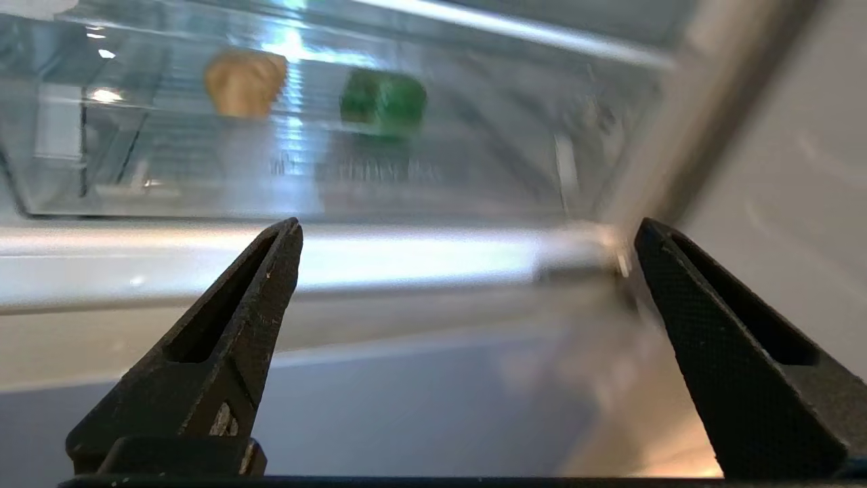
Starting at the potato in the picture, which horizontal direction leads toward the pepper at (383, 102), left or right?

Right

Which way, left or right, should the robot turn its wrist to bring the potato to the middle of the picture?

Left

